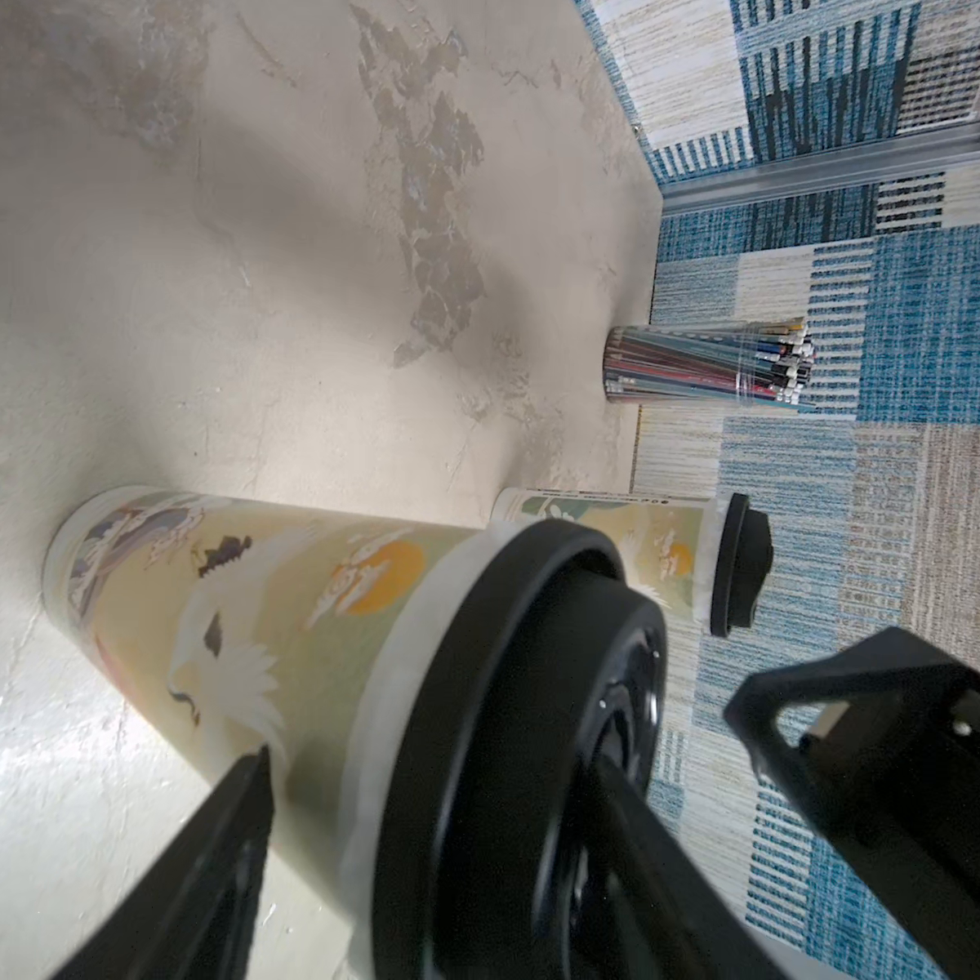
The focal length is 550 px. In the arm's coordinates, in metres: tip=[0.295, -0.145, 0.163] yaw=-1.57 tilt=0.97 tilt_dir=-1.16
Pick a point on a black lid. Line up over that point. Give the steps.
Black lid: pixel (516, 595)
Spot straight below the gripper: (67, 598)
Offset right in the image ≈ 0.000 m
Offset up in the image ≈ 0.036 m
Image right, in the arm's axes = (cos(yaw), sin(yaw)) = (cos(-1.57), sin(-1.57)) = (0.001, -1.000)
Image up, in the arm's axes = (-sin(yaw), cos(yaw)) = (1.000, 0.001)
Move = offset right × image right + offset up × image up = 0.000 × (0.001, -1.000) + 0.036 × (1.000, 0.001) = (0.036, 0.000) m
Target = tip + move = (0.295, -0.145) + (0.036, 0.000) = (0.331, -0.145) m
Length of the move = √(0.036² + 0.000²) = 0.036 m
Lined up already (within 0.02 m)? 0.036 ≥ 0.02, so no
